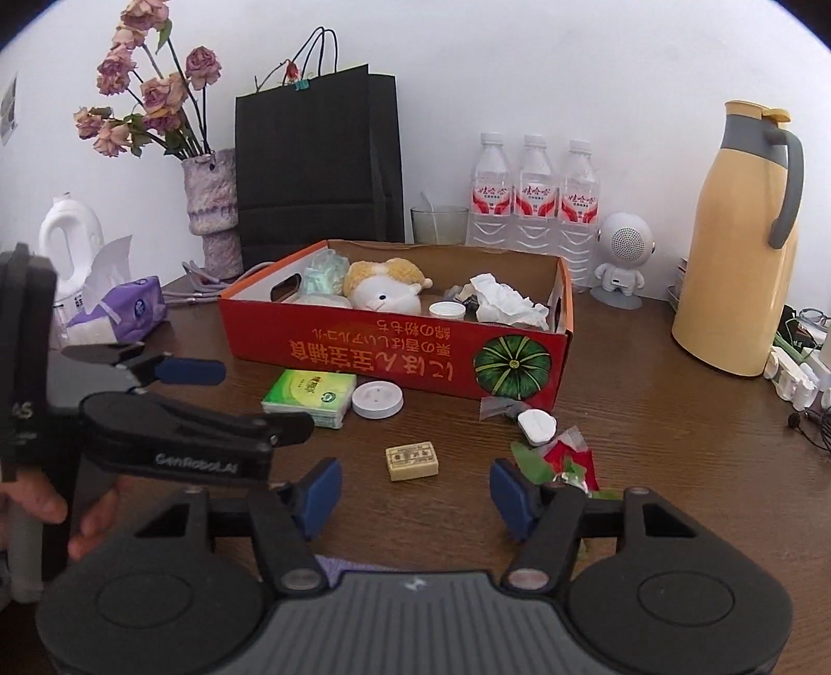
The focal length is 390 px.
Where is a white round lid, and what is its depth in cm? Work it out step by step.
Position in the image: (378, 399)
Edges: (351, 400), (403, 400)
Size in pixels = 403 - 351 = 52 px
Actual size ≈ 4.1 cm
Depth = focal length × actual size / size in pixels = 390 × 4.1 / 52 = 30.7 cm
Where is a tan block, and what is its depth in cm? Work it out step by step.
Position in the image: (412, 461)
Edges: (387, 465), (436, 457)
Size in pixels = √((436 - 387)² + (465 - 457)²) = 50 px
Actual size ≈ 3.2 cm
Depth = focal length × actual size / size in pixels = 390 × 3.2 / 50 = 25.0 cm
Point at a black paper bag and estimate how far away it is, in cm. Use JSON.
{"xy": [317, 166], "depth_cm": 47.3}
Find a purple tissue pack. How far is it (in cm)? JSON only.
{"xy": [125, 312], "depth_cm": 38.2}
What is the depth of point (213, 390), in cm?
33.0
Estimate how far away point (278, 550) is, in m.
0.063
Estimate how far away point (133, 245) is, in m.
0.775
